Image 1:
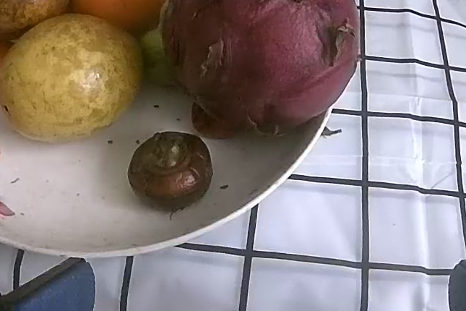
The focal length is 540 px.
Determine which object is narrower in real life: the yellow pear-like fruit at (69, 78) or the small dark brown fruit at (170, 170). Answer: The small dark brown fruit.
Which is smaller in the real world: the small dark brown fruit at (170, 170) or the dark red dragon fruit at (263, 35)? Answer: The small dark brown fruit.
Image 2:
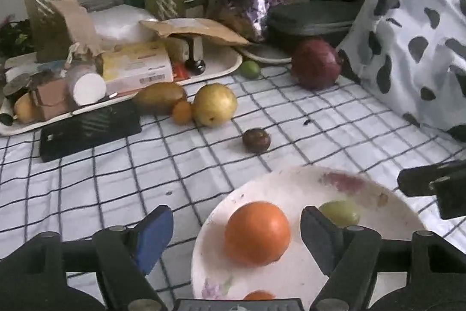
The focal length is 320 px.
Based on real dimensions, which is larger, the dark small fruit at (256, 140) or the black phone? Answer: The black phone.
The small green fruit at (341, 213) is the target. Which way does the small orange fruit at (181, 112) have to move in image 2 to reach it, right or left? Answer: Right.
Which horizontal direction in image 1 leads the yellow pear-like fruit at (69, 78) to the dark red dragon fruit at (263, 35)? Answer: Right.
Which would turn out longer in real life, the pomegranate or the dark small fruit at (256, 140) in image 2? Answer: The pomegranate.
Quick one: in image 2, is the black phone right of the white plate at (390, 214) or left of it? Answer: Left.
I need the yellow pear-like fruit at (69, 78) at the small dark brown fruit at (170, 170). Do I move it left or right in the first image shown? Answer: Right.
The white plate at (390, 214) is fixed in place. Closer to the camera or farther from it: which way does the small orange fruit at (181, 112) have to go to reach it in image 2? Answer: Closer.
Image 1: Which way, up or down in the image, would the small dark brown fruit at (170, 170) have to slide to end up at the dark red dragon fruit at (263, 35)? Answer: Up.
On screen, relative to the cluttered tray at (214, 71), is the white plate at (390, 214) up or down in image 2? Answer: Down.
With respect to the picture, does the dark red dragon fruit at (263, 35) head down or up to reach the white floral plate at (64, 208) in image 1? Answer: Down.
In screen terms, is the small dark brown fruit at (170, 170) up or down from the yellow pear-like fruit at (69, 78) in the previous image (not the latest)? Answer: Down.
